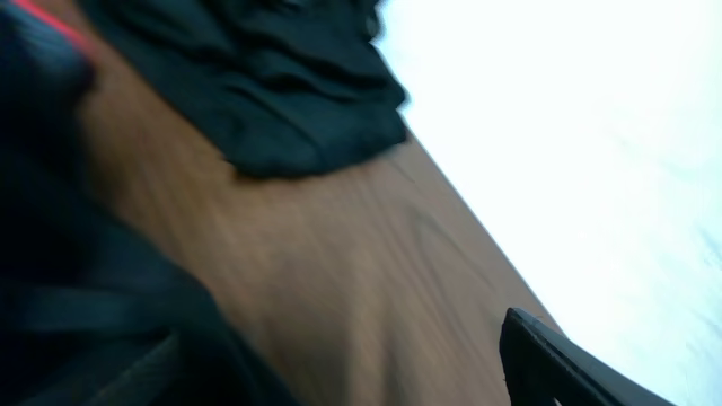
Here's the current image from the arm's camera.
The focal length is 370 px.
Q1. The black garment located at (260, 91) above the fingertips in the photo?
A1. yes

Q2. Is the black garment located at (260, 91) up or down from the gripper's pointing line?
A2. up

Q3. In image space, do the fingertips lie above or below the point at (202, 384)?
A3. above

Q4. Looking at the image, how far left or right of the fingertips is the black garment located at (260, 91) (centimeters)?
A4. 6.0 cm to the left

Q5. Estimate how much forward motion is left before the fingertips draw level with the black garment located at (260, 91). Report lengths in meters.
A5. 0.157 m

